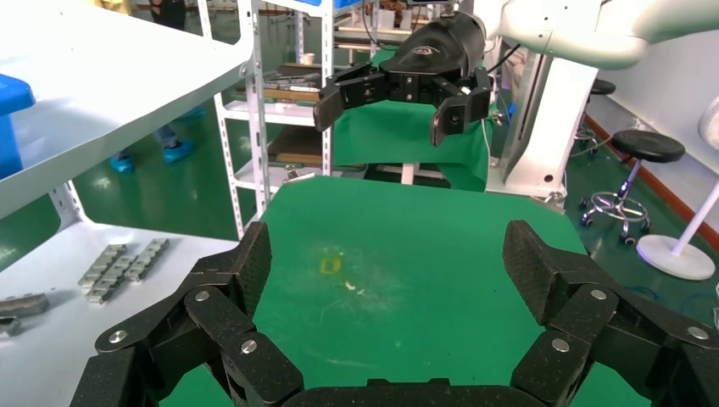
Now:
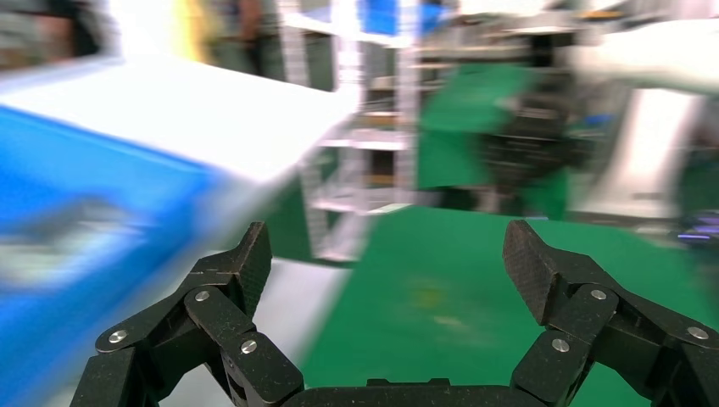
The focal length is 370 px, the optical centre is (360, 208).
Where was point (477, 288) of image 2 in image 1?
[384, 254]
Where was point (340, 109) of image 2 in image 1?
[239, 62]
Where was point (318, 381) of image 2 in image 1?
hidden
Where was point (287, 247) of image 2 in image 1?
[202, 230]
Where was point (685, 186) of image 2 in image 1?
[578, 172]
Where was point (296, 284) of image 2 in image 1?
[196, 260]
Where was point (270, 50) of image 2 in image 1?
[183, 18]
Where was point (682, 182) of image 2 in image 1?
[576, 169]
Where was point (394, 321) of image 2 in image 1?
[296, 290]
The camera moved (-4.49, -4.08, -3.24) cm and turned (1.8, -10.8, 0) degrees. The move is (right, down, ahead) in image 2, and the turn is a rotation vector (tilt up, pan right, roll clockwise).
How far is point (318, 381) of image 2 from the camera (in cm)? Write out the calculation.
Match in image 1: hidden, so can't triangulate
Depth ≈ 49.5 cm
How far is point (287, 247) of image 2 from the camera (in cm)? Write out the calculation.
Match in image 1: (202, 230)
Lens distortion: small
With the camera's turn undone = (202, 230) rotated by (-1.8, 10.8, 0) degrees = (279, 240)
Disparity in x = 279 - 287 = -8 px, too small to triangulate
Depth ≈ 213.2 cm
